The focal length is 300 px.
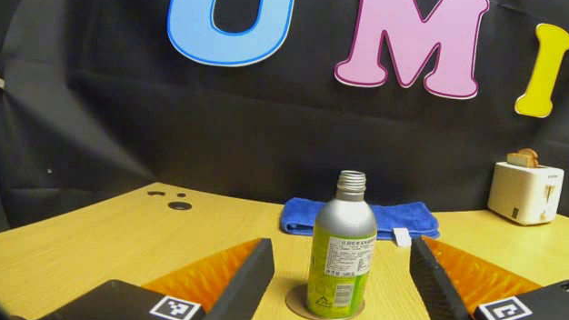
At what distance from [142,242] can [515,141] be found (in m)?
0.851

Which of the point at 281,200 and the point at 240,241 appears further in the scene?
the point at 281,200

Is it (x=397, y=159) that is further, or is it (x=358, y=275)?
(x=397, y=159)

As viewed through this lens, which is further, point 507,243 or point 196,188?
point 196,188

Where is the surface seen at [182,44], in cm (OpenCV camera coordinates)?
(-23.4, -26.6, 56.4)

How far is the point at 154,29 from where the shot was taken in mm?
562

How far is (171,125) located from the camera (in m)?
0.629

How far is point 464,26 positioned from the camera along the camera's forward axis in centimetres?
49.0

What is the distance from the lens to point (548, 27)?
45.8cm

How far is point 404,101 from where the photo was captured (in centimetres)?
56.5

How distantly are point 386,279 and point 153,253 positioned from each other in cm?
34.2

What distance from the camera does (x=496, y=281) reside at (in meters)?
0.084

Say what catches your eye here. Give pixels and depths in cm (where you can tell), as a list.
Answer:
- water bottle [341,258]
- blue towel [309,216]
- coaster [297,304]: 31.5 cm

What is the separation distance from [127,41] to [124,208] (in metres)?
0.420

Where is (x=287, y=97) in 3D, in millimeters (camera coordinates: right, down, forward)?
(4, -142, 585)

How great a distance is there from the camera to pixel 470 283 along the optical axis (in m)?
0.090

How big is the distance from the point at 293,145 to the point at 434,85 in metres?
0.334

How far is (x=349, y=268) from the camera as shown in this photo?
0.256 meters
